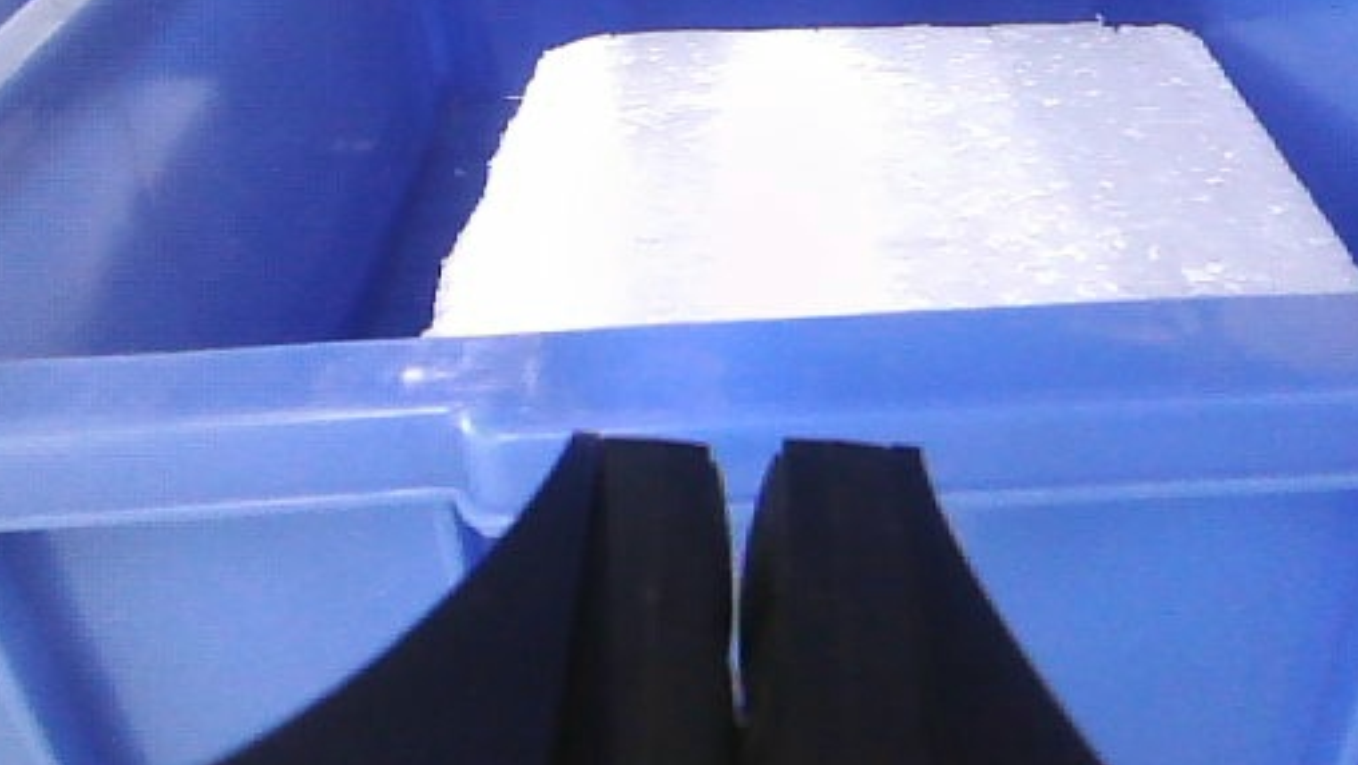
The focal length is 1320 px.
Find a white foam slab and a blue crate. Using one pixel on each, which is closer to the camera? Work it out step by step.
White foam slab: at (894, 164), depth ≈ 40.0 cm
Blue crate: at (998, 434), depth ≈ 15.1 cm
Compare the depths: 15.1 < 40.0
Closer: blue crate
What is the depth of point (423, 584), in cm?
17.8
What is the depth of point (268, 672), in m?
0.194
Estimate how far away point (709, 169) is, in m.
0.403
